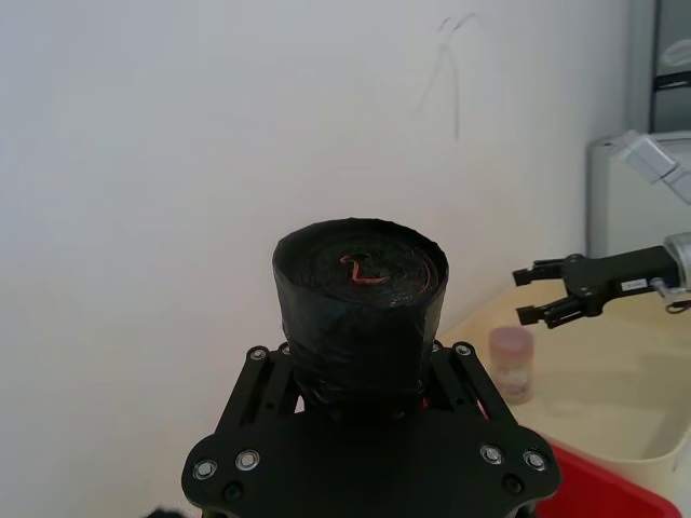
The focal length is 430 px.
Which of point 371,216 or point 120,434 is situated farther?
point 371,216

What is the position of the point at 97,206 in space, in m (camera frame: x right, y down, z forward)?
(-0.157, -0.034, 0.268)

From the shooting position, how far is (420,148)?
472 mm

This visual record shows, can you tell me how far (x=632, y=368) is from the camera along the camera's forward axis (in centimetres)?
54.0

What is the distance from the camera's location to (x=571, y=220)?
748 mm

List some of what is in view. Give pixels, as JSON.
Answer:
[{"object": "garbage bag", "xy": [360, 297]}]

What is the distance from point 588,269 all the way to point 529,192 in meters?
0.248

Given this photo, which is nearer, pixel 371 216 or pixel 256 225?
pixel 256 225

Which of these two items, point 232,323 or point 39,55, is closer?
point 39,55

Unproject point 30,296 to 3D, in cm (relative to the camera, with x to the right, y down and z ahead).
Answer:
(-18.6, 2.1, 24.9)

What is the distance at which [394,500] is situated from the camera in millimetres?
99

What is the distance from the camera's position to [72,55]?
253mm

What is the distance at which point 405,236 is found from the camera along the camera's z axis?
0.141 meters

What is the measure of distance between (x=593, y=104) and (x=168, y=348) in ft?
2.559

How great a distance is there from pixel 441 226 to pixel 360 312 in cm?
43.0

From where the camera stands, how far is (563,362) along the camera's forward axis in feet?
1.879

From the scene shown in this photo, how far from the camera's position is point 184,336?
31.8 centimetres

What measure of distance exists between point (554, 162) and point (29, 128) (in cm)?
68.1
